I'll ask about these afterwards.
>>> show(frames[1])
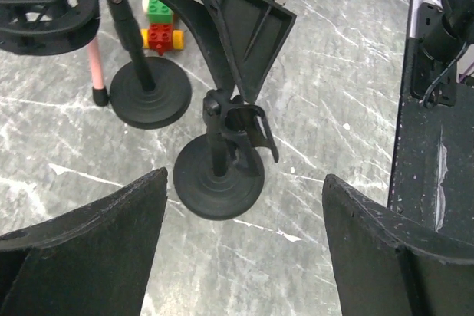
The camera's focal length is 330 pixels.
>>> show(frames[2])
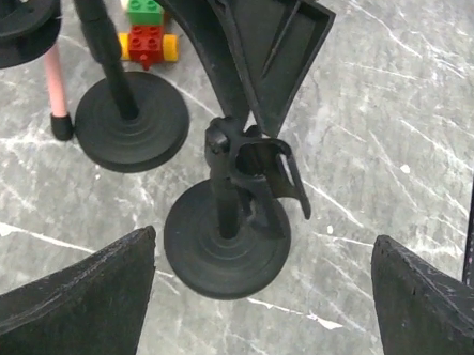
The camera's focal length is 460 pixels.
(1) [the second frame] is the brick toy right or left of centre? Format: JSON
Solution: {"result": "left"}
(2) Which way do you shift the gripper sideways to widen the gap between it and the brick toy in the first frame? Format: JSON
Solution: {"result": "right"}
